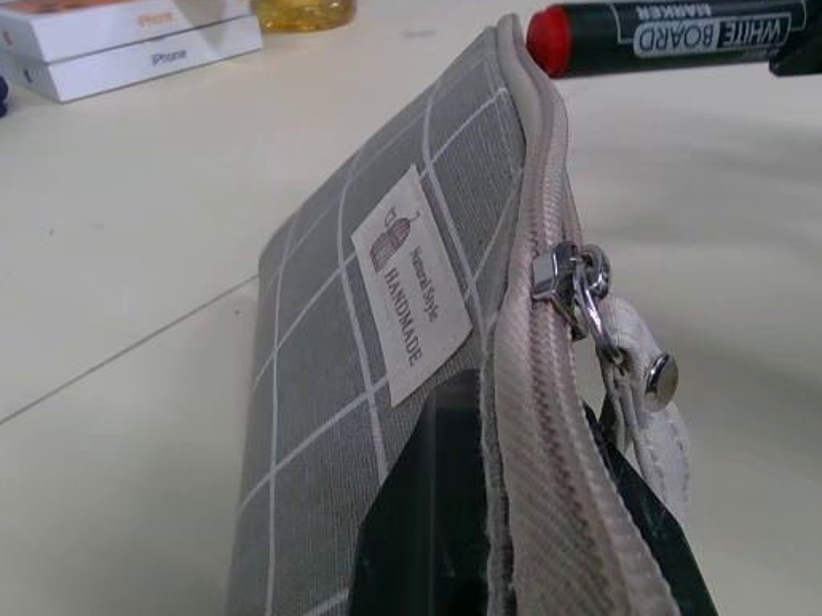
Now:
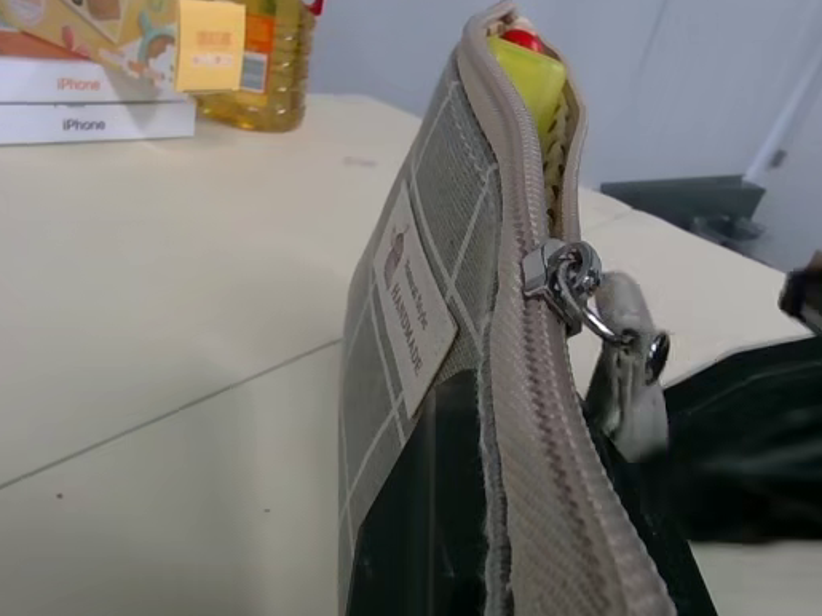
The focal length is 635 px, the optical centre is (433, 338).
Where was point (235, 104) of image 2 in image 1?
[292, 8]
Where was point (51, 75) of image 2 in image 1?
[132, 15]
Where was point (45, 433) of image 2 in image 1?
[210, 276]
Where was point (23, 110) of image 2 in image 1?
[117, 54]
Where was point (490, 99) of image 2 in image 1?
moved
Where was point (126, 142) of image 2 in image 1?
[206, 66]
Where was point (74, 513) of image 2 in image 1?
[248, 320]
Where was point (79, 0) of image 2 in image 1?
out of view
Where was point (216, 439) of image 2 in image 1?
hidden
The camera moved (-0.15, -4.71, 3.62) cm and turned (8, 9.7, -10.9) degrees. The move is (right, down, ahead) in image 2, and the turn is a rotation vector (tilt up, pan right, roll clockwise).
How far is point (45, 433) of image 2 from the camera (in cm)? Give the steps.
In image 1: (210, 276)
Lens distortion: small
With the camera's turn undone = (210, 276) rotated by (-8, -9.7, 10.9) degrees = (92, 309)
Disparity in y = 309 - 433 = -124 px
Pixels from centre = 309 - 338 = -29 px
Depth = (focal length * move down - pixels from centre * move ahead) / disparity = (635 * (-4.71) - (-29) * 3.62) / (-124) = (-2990.85 - (-104.98)) / (-124) = -2885.87 / (-124) = 23.3 cm
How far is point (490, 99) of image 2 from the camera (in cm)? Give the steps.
In image 1: it moved, so can't triangulate
Depth ≈ 12.1 cm
